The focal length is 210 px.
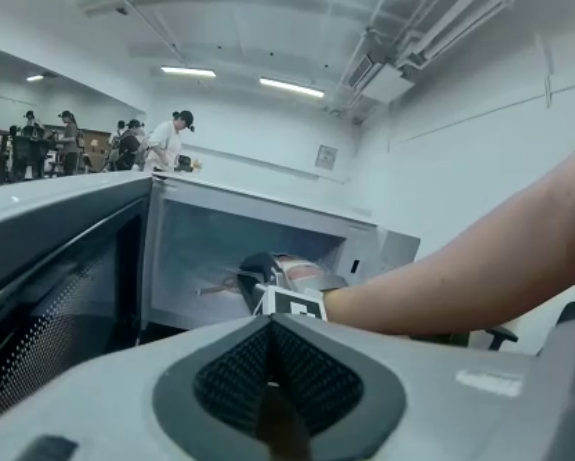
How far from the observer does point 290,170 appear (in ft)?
15.854

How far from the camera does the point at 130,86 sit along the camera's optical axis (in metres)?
3.286

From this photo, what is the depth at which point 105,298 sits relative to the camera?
6.16 inches

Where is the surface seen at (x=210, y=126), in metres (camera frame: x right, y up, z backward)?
(-1.778, 2.457, -4.361)

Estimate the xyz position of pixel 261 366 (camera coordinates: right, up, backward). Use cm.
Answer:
(-1.2, -6.9, -9.6)

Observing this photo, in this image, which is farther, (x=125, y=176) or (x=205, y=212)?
(x=205, y=212)

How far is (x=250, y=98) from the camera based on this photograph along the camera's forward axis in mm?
4329

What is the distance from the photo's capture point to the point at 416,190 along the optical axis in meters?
2.457

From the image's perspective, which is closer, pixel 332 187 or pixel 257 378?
pixel 257 378

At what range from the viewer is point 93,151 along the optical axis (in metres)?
3.373

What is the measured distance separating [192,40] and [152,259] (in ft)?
15.755

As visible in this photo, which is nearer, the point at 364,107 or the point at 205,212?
the point at 205,212

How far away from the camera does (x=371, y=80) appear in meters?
2.640

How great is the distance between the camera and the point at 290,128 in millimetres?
4602

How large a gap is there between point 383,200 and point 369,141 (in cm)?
172.1

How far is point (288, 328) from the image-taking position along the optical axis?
0.315 feet

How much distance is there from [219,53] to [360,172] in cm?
394.8

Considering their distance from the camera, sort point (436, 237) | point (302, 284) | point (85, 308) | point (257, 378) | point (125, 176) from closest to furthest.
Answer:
point (257, 378) < point (85, 308) < point (125, 176) < point (302, 284) < point (436, 237)

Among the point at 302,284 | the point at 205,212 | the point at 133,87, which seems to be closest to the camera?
the point at 302,284

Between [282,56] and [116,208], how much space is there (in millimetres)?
4468

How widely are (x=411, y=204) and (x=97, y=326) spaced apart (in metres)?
2.999

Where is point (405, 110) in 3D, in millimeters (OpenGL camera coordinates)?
(1967, 1904, -2900)

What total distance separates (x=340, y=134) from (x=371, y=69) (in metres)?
2.314
